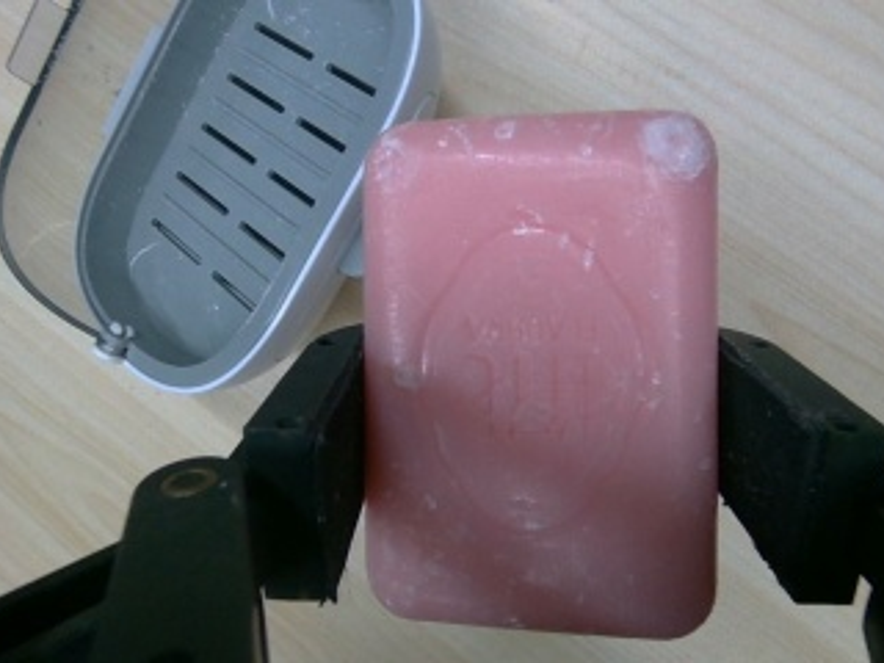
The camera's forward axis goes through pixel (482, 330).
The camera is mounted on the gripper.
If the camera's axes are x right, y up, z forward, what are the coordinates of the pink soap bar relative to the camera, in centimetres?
0.8, -0.6, 8.2
